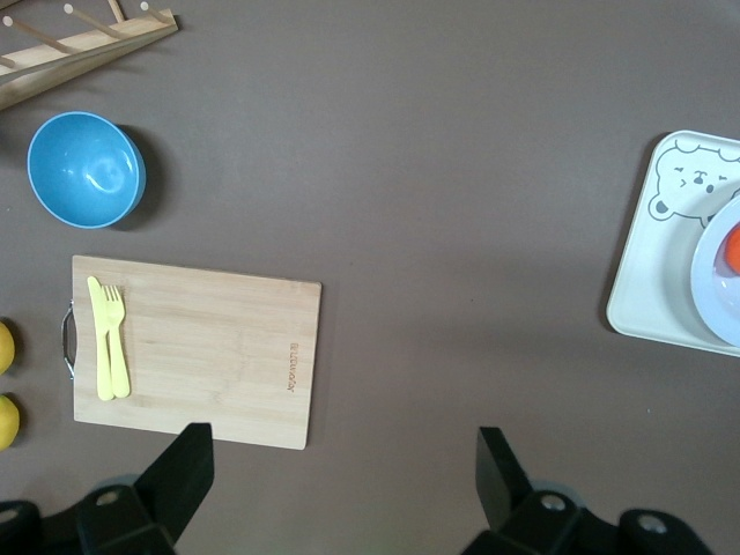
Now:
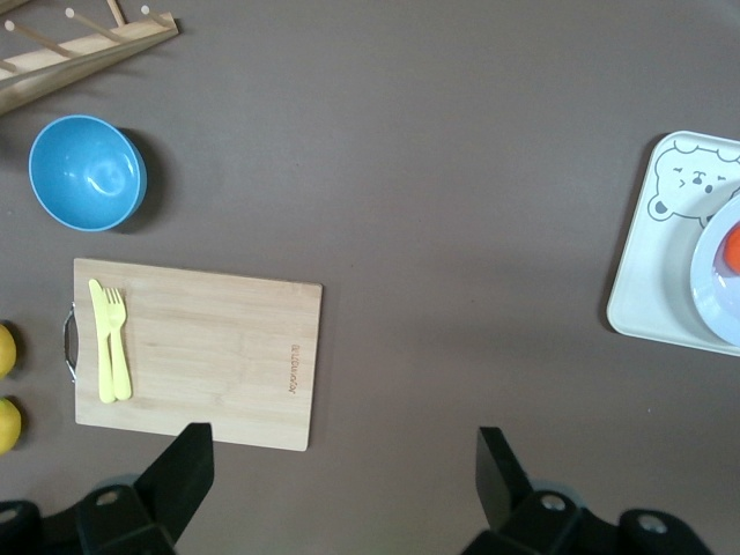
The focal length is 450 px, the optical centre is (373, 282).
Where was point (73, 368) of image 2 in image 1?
[71, 365]
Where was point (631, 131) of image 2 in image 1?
[633, 130]
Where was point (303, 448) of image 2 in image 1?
[302, 446]
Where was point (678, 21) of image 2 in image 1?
[680, 19]
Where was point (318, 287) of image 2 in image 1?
[317, 285]
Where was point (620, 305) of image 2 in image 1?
[620, 305]
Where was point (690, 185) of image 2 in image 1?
[691, 185]
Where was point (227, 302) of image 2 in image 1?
[226, 300]
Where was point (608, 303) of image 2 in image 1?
[608, 303]
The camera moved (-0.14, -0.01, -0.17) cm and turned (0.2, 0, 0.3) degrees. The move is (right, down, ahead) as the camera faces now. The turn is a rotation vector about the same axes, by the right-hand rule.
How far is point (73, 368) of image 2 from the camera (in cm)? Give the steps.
Same point in image 1: (71, 365)
Lens distortion: small
With the camera's turn undone = (71, 365) rotated by (-0.2, 0, -0.3) degrees = (71, 368)
Shift in x = 71 - 73 = -2 px, too small to triangulate
Depth by eye ≈ 61.8 cm
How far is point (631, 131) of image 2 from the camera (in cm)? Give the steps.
Same point in image 1: (633, 130)
Lens distortion: small
With the camera's turn undone = (633, 130) rotated by (-0.2, 0, -0.3) degrees = (632, 130)
Shift in x = 632 - 631 = 1 px, too small to triangulate
Depth by eye ≈ 56.1 cm
